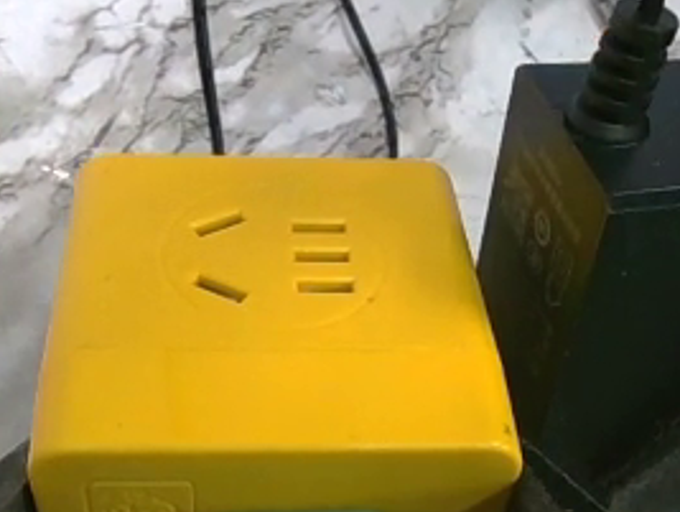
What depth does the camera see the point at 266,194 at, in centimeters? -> The depth is 14.6 cm.
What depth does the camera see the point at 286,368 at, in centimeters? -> The depth is 12.1 cm.
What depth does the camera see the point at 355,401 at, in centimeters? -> The depth is 11.9 cm.
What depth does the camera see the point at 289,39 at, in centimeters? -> The depth is 34.0 cm.
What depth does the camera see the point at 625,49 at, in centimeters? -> The depth is 12.2 cm.
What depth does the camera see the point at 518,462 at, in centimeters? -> The depth is 11.9 cm.
